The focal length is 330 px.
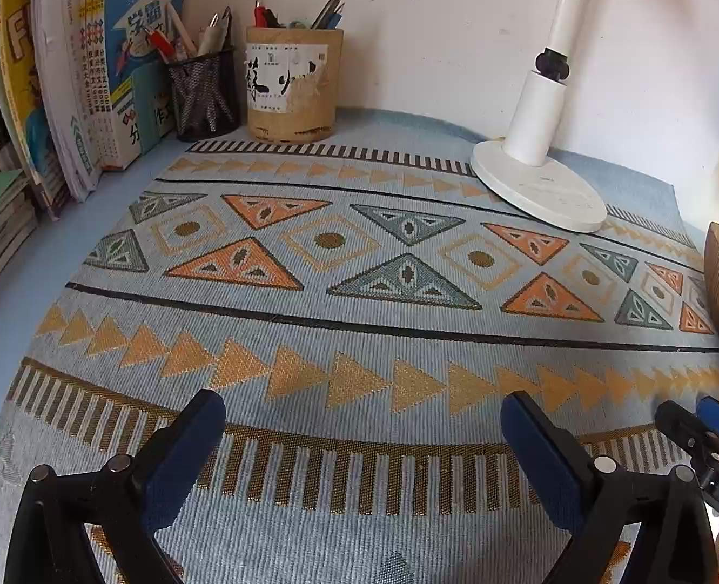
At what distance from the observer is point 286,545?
0.304ft

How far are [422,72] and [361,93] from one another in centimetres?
7.7

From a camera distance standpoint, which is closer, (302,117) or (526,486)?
(526,486)

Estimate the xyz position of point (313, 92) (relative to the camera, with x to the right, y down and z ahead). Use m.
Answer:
(-0.043, -0.186, 0.268)

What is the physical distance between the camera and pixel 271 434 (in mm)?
123

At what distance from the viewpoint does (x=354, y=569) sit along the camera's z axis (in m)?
0.09

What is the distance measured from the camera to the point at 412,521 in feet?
0.34

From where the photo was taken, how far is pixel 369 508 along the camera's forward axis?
0.11 meters

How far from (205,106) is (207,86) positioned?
24 millimetres

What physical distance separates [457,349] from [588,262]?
0.16 metres

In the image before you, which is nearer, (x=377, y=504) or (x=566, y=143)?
(x=377, y=504)

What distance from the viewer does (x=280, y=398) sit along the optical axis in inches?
5.27

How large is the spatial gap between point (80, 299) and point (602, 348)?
33.1 cm

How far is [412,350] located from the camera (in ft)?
0.52

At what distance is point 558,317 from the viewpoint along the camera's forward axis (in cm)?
18.2

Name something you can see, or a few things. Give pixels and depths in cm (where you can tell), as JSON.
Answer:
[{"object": "mesh pen cup", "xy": [202, 93]}, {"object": "cardboard pen holder", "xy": [291, 86], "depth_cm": 25.6}, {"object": "patterned mat", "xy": [352, 314], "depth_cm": 16.9}]

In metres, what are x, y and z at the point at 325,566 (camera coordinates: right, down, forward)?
(-0.012, 0.099, 0.089)

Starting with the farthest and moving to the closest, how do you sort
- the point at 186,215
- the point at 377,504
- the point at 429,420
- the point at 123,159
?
the point at 123,159, the point at 186,215, the point at 429,420, the point at 377,504
